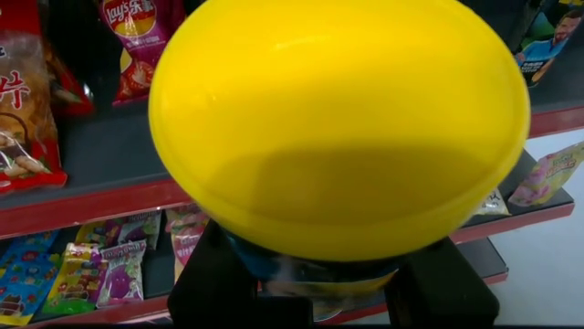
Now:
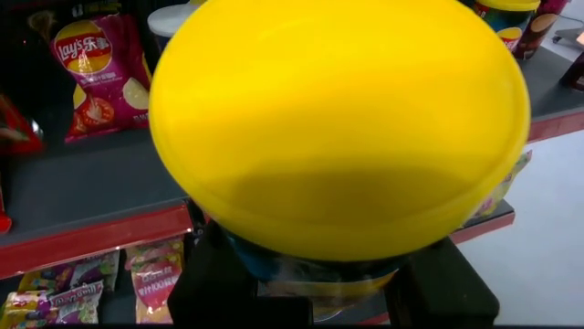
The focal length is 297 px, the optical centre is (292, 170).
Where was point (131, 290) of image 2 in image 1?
[171, 250]
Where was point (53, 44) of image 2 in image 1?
[102, 7]
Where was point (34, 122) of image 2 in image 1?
[85, 86]
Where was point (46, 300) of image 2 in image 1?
[97, 252]
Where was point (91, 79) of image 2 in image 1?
[136, 43]
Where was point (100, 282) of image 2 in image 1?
[144, 241]
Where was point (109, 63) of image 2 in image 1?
[153, 26]
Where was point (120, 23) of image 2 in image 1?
out of view
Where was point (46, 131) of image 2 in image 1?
[96, 94]
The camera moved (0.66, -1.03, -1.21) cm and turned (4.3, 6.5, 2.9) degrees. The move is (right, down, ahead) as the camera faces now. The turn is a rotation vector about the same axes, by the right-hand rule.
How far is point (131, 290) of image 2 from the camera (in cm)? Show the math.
Same point in image 1: (171, 250)
Lens distortion: small
With the camera's turn undone = (171, 250) rotated by (-4.3, -6.5, -2.9) degrees = (131, 287)
Parallax in y = 287 - 290 = -3 px, too small to triangulate
Depth by eye ≈ 70.0 cm
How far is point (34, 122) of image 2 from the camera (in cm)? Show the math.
Same point in image 1: (85, 86)
Lens distortion: small
With the camera's turn undone = (85, 86) rotated by (-4.3, -6.5, -2.9) degrees = (31, 115)
Parallax in y = 115 - 122 = -7 px, too small to triangulate
Depth by eye ≈ 46.7 cm
